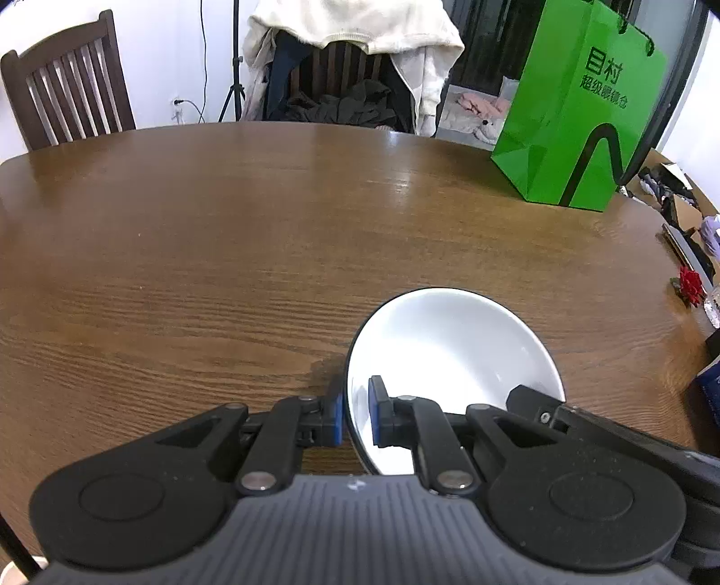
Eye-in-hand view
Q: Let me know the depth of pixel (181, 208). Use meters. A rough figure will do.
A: 0.28 meters
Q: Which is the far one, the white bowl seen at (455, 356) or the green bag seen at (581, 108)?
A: The green bag
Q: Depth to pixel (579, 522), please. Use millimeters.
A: 40 millimeters
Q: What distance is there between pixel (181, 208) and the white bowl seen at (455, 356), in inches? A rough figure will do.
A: 11 inches
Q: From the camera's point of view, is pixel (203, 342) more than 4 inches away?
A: Yep
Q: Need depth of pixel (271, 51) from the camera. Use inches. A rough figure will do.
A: 32 inches
